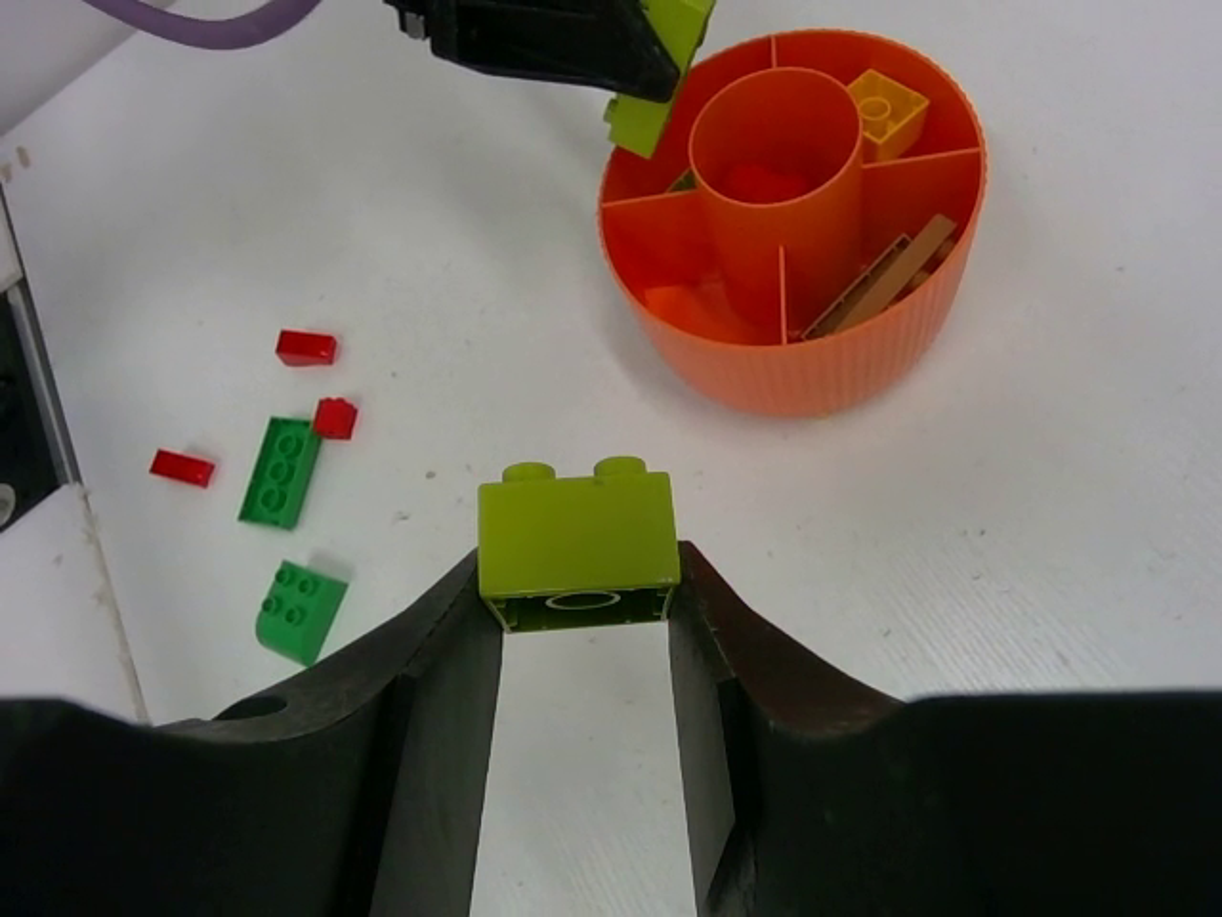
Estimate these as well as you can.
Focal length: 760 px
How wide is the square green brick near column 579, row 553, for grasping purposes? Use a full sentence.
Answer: The square green brick near column 579, row 553 is roughly 3.2 centimeters across.
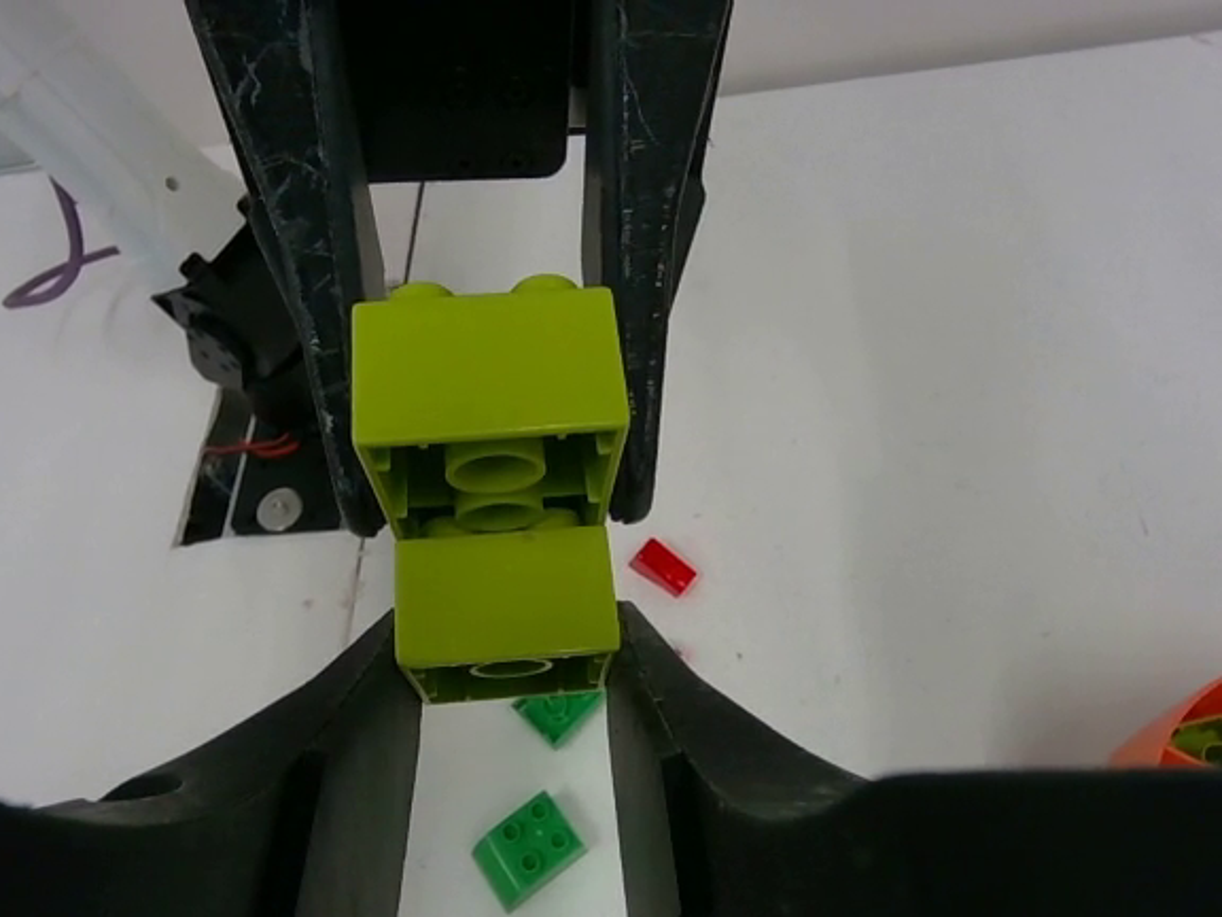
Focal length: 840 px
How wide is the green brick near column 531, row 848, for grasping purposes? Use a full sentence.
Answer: The green brick near column 531, row 848 is roughly 4.6 centimeters across.
